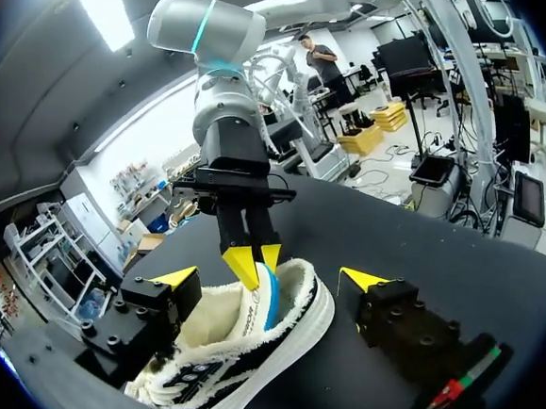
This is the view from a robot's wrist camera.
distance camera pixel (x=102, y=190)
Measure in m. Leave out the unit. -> 3.581
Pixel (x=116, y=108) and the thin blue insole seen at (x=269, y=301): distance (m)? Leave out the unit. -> 5.099
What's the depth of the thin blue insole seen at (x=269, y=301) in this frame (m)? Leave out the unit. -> 0.139
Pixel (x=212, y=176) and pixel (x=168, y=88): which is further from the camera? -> pixel (x=168, y=88)
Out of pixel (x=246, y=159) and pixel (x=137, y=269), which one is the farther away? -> pixel (x=137, y=269)
